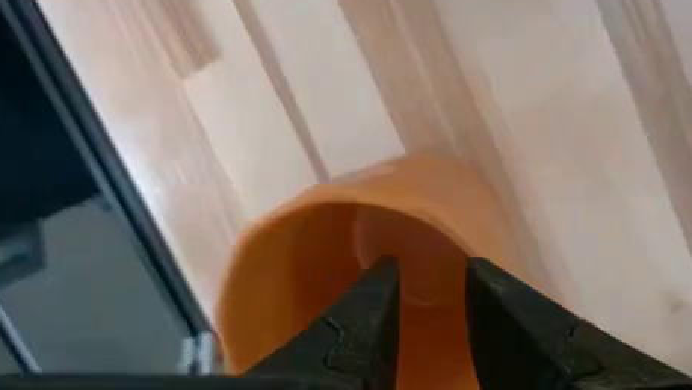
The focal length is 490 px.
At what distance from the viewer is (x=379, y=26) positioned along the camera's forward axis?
0.196 metres

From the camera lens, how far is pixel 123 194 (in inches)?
10.32

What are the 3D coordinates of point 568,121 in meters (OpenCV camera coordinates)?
(0.084, -0.028, 0.179)

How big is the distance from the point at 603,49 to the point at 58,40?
0.828ft

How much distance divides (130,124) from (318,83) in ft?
0.339

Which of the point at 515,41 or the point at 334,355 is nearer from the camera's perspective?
the point at 334,355

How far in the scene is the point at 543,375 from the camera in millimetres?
64

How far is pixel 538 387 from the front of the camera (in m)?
0.065

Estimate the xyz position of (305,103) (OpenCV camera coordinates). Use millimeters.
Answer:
(-17, -40, 215)

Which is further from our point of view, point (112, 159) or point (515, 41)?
point (112, 159)

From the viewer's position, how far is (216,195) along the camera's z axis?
0.798ft

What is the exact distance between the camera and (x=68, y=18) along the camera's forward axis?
0.249 m

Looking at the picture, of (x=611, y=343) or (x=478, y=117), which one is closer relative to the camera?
(x=611, y=343)

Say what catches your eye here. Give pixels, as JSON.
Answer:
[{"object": "orange mug", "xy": [324, 259]}]

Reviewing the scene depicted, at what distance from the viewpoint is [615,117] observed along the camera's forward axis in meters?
0.172

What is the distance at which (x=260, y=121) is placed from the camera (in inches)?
8.86

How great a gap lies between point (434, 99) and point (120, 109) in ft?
0.516

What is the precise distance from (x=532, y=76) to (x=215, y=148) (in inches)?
5.73
